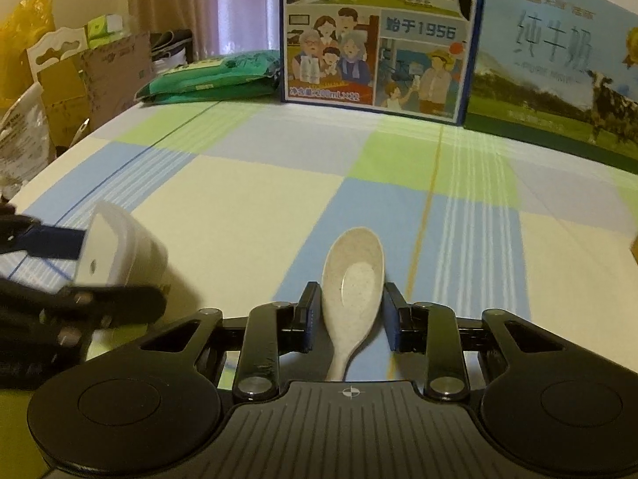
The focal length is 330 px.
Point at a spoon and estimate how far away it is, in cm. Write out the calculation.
Location: (355, 265)
Edge pixels: (353, 228), (353, 353)
Size in pixels = 353 - 228 = 125 px
Actual size ~ 5.8 cm
Depth = focal length * actual size / size in pixels = 330 * 5.8 / 125 = 15.3 cm
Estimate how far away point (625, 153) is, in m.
0.308
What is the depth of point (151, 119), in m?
0.362
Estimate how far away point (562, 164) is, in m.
0.313
